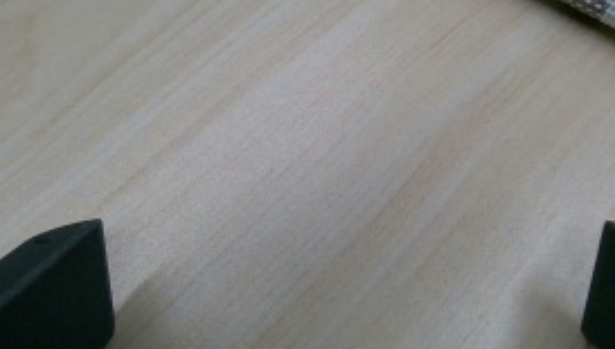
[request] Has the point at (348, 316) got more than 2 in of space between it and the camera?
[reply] Yes.
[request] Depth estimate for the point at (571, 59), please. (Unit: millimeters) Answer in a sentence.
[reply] Measured from the camera, the point at (571, 59) is 130 mm away.
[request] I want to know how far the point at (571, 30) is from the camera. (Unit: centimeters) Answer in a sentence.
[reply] The camera is separated from the point at (571, 30) by 13.5 cm.
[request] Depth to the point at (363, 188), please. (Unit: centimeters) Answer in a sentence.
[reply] The point at (363, 188) is at a depth of 11.1 cm.
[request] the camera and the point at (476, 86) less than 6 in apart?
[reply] Yes.
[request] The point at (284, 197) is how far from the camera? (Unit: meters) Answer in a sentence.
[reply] The distance between the lens and the point at (284, 197) is 0.110 m.
